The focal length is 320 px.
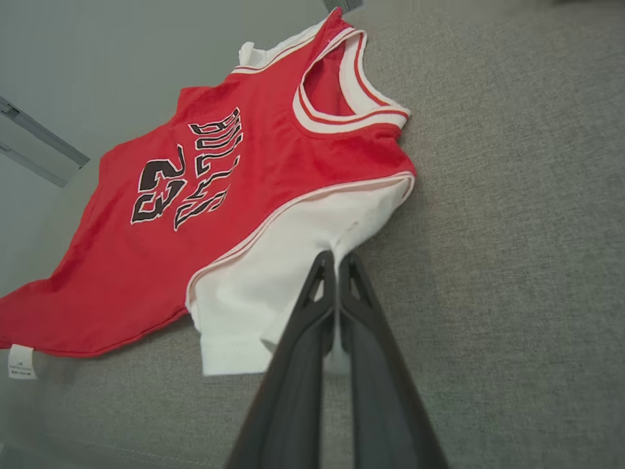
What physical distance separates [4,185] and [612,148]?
1.292 metres

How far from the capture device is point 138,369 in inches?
10.15

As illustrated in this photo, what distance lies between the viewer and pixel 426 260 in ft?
0.548

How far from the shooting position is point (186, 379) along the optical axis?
22.8 cm

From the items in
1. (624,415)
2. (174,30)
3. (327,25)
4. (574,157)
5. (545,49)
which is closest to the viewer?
(624,415)

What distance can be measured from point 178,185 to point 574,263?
1.045 feet

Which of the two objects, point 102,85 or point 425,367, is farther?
point 102,85

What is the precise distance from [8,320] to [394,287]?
0.363 meters

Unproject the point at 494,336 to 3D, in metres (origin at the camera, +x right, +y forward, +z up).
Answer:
(0.082, 0.140, -0.046)

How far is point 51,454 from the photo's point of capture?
0.305 metres

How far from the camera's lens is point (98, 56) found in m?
0.787

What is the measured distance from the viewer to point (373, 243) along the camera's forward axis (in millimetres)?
186

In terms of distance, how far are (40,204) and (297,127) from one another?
3.560ft

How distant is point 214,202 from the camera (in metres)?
0.273

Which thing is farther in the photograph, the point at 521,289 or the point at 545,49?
the point at 545,49

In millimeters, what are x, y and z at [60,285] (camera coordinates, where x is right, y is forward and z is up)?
(-269, 344, -55)

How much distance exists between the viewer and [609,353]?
0.383ft

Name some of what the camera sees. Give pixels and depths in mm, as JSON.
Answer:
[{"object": "garment", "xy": [195, 215], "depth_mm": 280}]
